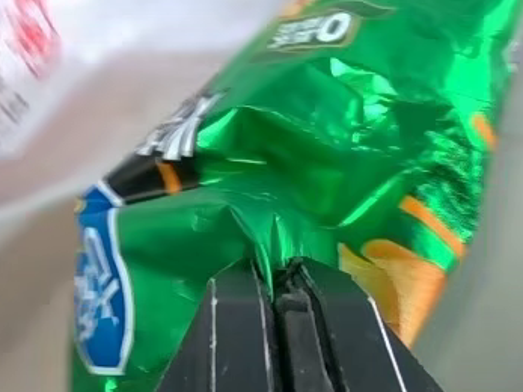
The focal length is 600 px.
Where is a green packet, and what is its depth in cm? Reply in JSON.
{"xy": [336, 145], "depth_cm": 11.8}
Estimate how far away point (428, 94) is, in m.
0.127
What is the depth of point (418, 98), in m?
0.127
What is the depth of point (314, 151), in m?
0.118
